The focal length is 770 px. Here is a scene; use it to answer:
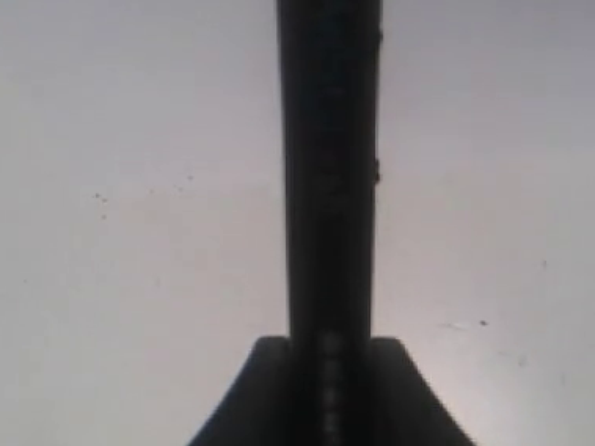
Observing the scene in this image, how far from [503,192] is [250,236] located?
63mm

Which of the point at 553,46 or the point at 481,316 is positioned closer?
the point at 553,46

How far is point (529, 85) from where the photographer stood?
139 millimetres

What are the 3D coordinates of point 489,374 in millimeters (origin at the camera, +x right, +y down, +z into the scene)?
(47, 37, 191)

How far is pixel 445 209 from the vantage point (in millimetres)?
163

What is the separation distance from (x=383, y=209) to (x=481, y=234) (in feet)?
0.070

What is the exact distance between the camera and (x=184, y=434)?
256 millimetres

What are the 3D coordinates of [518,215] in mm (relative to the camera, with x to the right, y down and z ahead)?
(45, -1, 158)

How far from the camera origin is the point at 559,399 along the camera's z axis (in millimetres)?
189

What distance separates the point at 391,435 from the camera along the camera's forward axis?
8.5cm

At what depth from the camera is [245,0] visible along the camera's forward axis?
14.8 cm

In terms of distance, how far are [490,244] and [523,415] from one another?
0.056 meters

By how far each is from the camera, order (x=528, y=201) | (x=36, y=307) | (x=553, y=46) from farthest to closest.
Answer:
(x=36, y=307) > (x=528, y=201) > (x=553, y=46)

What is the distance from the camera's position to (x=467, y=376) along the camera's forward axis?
0.194 metres

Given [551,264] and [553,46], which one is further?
[551,264]

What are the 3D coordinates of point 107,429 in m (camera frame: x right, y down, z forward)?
(-0.065, 0.070, 0.270)

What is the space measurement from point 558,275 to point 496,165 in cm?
3.0

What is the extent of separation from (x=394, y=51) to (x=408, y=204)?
1.43 inches

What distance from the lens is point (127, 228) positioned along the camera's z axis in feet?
0.658

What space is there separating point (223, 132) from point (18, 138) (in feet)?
0.190

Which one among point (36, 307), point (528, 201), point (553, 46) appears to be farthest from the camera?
point (36, 307)

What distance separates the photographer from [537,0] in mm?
129

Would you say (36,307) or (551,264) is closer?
(551,264)
